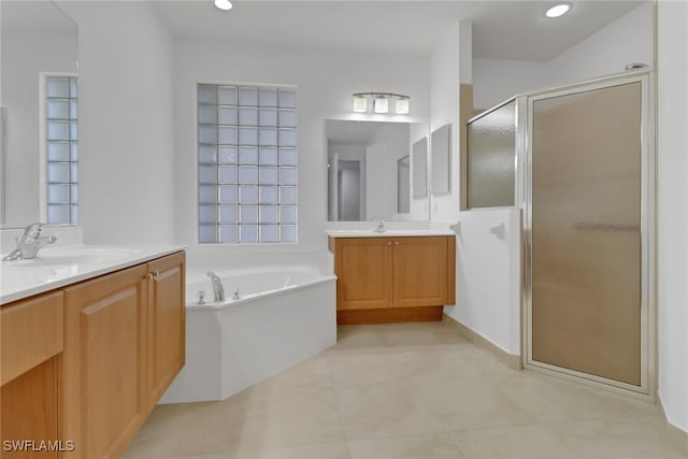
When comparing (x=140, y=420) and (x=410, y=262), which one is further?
(x=410, y=262)

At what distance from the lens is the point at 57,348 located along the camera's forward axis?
32.2 inches

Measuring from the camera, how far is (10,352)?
0.67 metres

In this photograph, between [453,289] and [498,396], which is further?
[453,289]

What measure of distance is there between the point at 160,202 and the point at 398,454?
257cm

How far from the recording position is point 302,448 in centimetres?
147

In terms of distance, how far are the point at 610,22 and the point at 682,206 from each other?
7.67 feet

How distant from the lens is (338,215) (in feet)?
11.6

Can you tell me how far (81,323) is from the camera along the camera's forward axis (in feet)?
2.99

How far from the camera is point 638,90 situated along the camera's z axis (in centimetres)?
182

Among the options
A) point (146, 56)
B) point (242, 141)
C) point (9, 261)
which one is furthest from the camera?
point (242, 141)

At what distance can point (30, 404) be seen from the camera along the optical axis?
0.83 metres

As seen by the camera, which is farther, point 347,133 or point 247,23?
point 347,133

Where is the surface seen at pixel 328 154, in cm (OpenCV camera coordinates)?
(-16, -76, 349)

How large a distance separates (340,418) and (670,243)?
172cm

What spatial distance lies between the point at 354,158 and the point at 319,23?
4.00ft

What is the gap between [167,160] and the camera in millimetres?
3066

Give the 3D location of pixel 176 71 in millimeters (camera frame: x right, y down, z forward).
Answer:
(-1568, -1482, 3256)

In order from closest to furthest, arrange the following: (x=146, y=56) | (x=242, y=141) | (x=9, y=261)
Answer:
(x=9, y=261), (x=146, y=56), (x=242, y=141)

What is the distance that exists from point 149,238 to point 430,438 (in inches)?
93.4

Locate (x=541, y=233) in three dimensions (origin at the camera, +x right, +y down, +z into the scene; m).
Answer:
(1.24, 0.03, 2.17)

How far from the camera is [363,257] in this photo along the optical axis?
2896mm

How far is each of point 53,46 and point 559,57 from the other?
4078 millimetres
